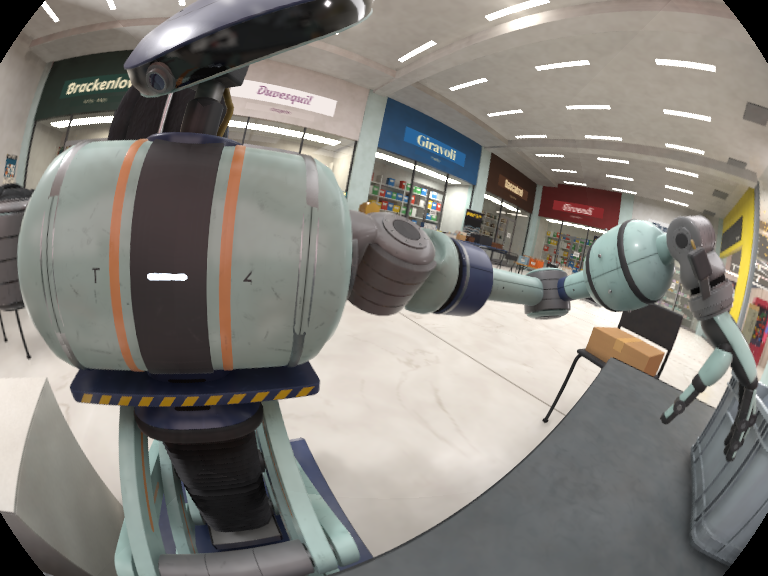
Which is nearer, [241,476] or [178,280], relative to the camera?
[178,280]

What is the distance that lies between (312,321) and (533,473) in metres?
0.38

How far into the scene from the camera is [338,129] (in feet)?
20.17

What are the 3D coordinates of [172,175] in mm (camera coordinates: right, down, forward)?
(-151, -80, 138)

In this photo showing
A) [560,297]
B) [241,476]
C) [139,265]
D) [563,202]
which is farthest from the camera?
[563,202]

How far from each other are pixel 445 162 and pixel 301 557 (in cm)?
957.2

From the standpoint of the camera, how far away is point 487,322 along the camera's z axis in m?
2.84

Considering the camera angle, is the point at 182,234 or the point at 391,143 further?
the point at 391,143

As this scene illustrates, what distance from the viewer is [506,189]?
34.374ft

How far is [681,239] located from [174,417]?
55.5 cm

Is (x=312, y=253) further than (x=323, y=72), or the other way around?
(x=323, y=72)

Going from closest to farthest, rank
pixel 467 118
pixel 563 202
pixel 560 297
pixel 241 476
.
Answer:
1. pixel 241 476
2. pixel 560 297
3. pixel 467 118
4. pixel 563 202

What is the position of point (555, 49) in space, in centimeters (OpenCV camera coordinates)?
(313.4, -435.9, 276.0)

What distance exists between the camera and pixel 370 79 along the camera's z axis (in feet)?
18.16

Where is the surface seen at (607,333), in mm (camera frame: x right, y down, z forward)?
(1066, 217, 954)

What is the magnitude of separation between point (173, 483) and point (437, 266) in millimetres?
503

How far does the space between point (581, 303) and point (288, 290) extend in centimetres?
768.4

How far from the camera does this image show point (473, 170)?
29.837 ft

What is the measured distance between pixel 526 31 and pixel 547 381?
499.1cm

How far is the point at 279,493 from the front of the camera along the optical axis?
1.022 feet

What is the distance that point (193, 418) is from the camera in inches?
8.02

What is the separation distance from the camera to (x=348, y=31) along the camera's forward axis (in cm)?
370.0

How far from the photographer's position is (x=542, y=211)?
1191.1cm
